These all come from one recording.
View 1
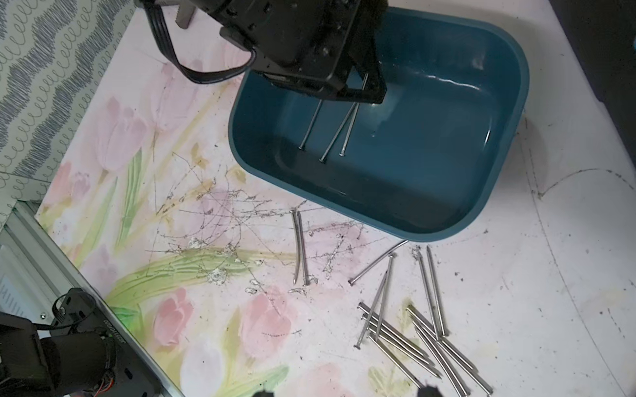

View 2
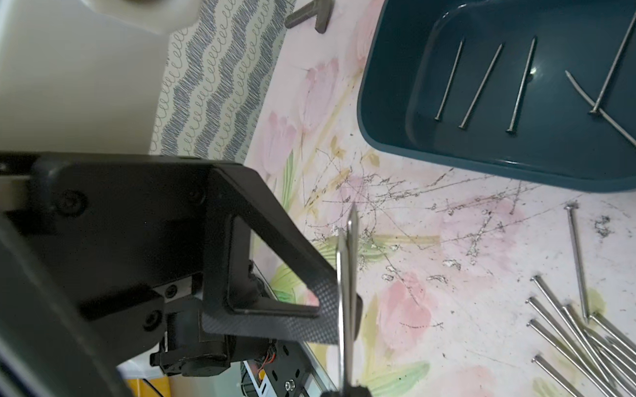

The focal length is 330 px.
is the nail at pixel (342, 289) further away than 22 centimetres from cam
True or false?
False.
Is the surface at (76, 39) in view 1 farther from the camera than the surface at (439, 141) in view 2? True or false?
True.
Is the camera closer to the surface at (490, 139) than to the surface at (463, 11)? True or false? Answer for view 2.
True.
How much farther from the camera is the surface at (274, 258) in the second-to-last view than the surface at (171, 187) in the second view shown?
23.5 centimetres.
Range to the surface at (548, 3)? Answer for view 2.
25.3 centimetres.
